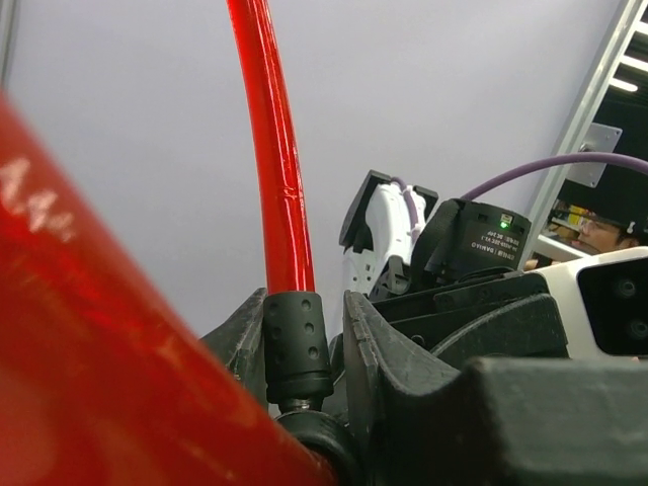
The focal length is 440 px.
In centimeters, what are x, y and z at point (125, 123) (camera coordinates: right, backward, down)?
(-37.3, -80.8, -22.5)

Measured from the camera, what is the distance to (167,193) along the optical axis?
82.6cm

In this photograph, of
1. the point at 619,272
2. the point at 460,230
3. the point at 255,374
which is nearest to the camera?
the point at 255,374

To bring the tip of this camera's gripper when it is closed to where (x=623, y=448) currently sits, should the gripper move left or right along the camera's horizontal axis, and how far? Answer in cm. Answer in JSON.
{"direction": "right", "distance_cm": 2.8}

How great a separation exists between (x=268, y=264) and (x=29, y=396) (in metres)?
0.087

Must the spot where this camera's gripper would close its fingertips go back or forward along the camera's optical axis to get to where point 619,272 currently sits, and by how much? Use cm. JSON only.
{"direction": "forward", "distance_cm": 4.4}

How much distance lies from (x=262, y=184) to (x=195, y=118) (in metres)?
0.735

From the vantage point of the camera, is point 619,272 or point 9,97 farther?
point 9,97

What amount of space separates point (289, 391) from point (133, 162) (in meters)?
0.821

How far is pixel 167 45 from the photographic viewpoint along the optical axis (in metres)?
0.774

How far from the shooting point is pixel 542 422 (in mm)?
32

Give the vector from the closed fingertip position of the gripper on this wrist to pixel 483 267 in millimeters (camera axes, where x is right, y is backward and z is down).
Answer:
(106, -125, -3)

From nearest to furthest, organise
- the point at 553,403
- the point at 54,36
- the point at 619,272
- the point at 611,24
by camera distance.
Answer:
1. the point at 553,403
2. the point at 619,272
3. the point at 611,24
4. the point at 54,36

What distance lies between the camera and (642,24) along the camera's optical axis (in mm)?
3228

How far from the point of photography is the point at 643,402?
33 millimetres

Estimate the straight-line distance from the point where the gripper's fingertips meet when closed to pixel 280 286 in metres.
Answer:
0.034

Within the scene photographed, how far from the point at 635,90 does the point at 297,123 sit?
465.6 cm

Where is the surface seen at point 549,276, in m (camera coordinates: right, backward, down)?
(0.109, -0.213, 0.016)

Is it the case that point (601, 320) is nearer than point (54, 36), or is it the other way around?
point (601, 320)

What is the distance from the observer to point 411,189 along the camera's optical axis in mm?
538

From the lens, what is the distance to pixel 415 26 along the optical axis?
72.8cm

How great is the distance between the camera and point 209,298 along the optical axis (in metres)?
0.857

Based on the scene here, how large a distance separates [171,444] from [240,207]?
2.581 feet

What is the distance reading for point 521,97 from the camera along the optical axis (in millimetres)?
736

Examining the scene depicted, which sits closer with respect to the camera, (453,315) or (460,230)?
(453,315)

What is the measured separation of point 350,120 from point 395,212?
34.3 centimetres

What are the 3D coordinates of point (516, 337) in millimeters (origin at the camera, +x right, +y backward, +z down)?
(80, -184, 40)
